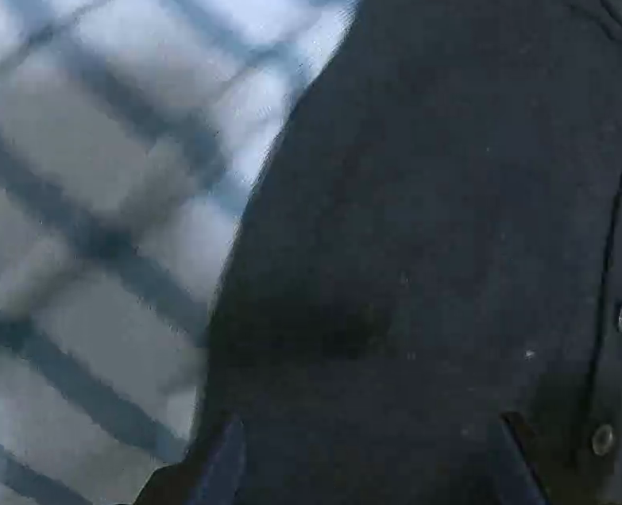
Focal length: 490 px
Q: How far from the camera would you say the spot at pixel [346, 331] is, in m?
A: Approximately 0.16 m.
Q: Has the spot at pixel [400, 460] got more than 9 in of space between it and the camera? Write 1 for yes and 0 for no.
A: 0
